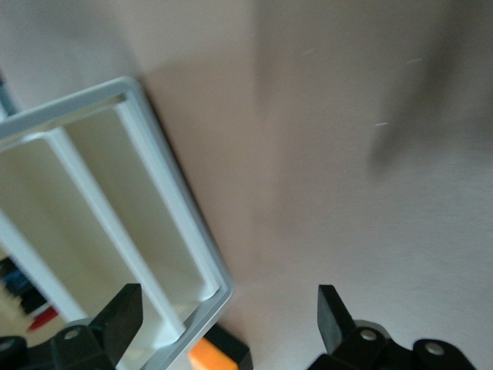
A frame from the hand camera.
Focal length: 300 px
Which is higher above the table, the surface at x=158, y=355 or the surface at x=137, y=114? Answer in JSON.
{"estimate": "surface at x=158, y=355"}
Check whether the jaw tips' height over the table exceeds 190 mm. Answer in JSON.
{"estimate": false}
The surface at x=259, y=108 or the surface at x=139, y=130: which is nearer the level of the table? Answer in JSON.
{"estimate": "surface at x=259, y=108"}
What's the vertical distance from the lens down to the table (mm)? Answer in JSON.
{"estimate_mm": 168}
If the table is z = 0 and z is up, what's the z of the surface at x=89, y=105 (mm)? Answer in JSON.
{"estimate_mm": 58}
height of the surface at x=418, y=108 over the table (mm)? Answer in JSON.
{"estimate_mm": 0}
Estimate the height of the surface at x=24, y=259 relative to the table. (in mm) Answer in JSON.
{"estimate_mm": 159}
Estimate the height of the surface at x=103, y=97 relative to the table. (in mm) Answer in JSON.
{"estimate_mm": 45}
